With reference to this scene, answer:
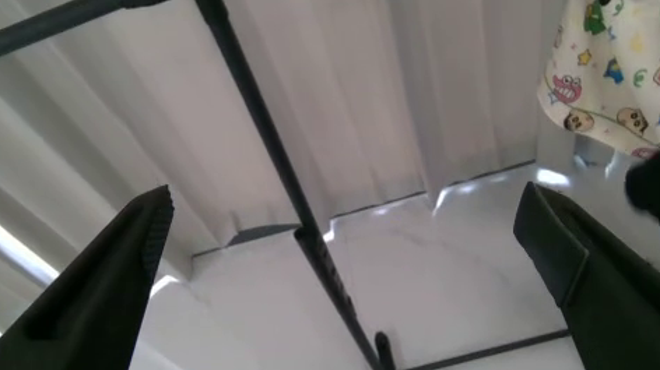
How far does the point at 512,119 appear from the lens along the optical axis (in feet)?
4.93

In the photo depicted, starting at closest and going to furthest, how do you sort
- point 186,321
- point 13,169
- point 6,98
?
point 6,98 < point 13,169 < point 186,321

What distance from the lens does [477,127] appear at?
1514 mm

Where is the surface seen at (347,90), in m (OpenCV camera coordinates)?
(0.052, -0.285, 1.383)

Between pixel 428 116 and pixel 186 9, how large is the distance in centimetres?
77.6

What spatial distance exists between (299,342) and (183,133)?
0.74m

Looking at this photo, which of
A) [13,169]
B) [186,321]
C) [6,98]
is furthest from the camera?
[186,321]

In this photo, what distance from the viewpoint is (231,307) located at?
1.50 meters

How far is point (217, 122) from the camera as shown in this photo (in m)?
1.37

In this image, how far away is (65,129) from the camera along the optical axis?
49.37 inches

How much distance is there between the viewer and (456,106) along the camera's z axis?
145.7 cm

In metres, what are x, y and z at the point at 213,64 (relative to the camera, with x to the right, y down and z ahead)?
(-0.314, -0.323, 1.220)

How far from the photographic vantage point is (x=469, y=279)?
1.35 metres

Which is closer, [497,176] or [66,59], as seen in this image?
[66,59]

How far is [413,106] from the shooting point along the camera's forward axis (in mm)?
1384

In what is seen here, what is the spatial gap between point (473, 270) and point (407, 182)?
0.39m

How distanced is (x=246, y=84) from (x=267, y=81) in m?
0.88

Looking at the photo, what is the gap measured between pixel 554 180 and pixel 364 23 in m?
0.81

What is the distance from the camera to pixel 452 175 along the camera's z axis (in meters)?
1.60

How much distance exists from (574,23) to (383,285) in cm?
93.9

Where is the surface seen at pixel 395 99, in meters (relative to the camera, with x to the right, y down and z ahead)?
(0.195, -0.256, 1.393)

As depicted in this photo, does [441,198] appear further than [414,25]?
Yes
